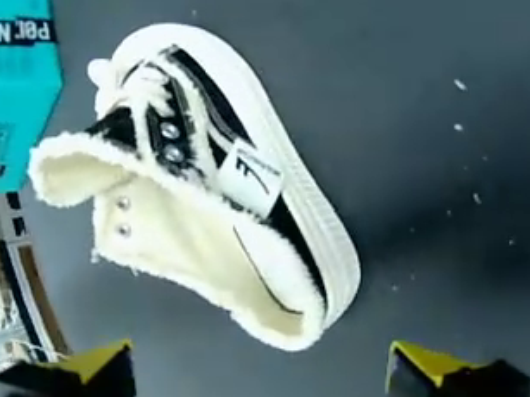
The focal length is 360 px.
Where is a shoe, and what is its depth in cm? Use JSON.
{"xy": [199, 185], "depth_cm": 17.2}
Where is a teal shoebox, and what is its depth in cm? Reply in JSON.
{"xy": [6, 88], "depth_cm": 38.0}
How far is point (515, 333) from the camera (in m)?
0.16
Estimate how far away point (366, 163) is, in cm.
20.6
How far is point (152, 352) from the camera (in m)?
0.41
